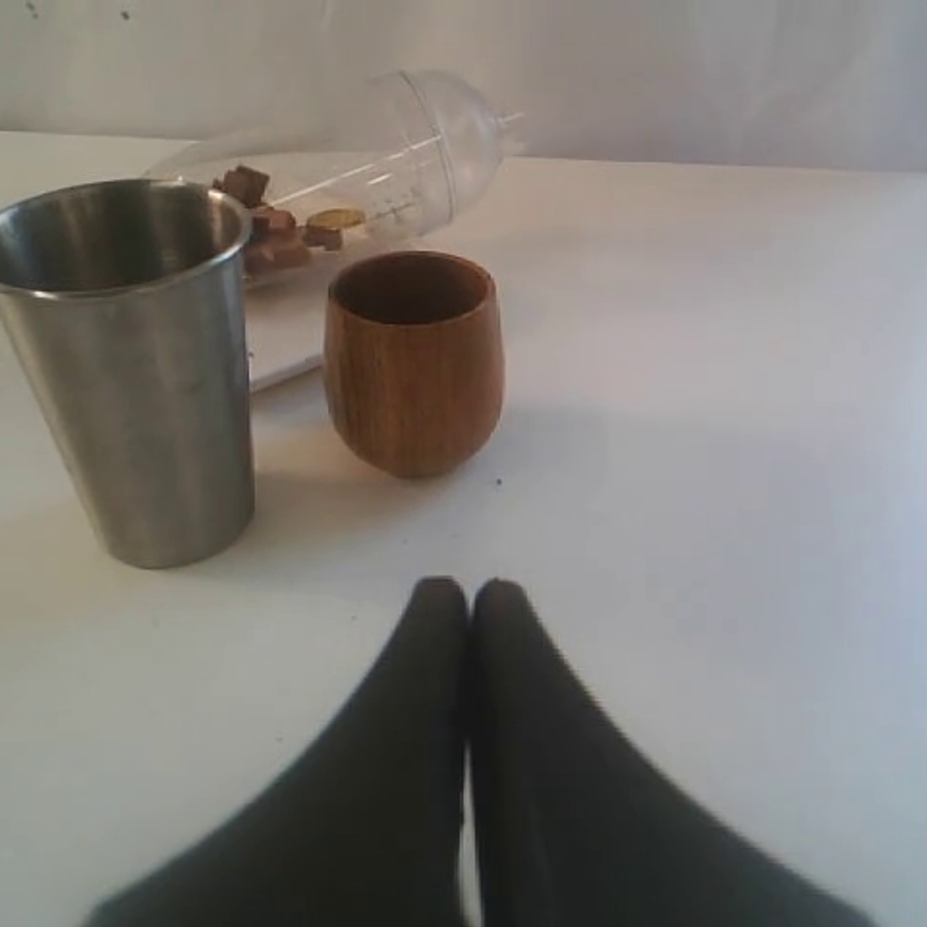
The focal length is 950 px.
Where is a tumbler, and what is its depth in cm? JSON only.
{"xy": [134, 375], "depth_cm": 29.3}
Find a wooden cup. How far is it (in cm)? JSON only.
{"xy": [416, 367], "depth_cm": 34.9}
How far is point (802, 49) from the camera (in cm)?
63.8
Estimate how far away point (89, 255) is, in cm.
33.7
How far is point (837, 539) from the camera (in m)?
0.36
